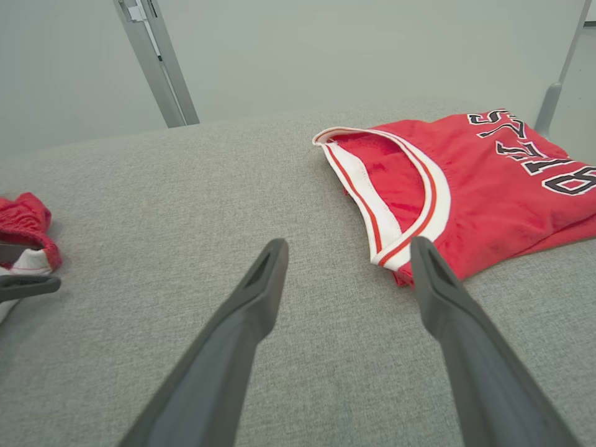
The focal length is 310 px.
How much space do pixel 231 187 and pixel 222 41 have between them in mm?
522

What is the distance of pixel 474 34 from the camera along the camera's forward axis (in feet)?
2.186

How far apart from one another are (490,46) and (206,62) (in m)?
0.665

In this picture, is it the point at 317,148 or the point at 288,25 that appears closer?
the point at 317,148

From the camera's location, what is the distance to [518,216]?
19.2 centimetres

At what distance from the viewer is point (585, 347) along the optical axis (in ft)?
0.479

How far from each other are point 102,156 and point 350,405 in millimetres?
376

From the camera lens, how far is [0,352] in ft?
0.631

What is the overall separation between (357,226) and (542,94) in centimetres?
90.5

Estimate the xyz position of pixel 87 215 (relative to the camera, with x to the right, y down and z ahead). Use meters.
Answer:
(-0.177, -0.006, 0.278)

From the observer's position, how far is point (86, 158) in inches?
14.84

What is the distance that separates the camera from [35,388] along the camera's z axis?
0.573 feet

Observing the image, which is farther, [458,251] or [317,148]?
[317,148]

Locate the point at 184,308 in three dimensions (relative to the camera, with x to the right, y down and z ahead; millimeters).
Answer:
(-69, 52, 198)

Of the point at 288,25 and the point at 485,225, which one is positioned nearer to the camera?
the point at 485,225

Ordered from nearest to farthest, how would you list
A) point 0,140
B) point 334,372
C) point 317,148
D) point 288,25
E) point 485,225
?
point 334,372, point 485,225, point 317,148, point 288,25, point 0,140

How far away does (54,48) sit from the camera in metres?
0.638

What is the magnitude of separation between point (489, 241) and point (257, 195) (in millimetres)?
182

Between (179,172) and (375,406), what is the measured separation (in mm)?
266

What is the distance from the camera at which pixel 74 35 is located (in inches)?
24.67

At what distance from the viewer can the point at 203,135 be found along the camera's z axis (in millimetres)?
397

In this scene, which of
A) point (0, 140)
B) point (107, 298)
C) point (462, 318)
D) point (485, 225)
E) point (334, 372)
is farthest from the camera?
point (0, 140)

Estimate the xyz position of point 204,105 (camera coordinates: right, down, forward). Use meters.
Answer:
(-0.216, -0.274, 0.741)
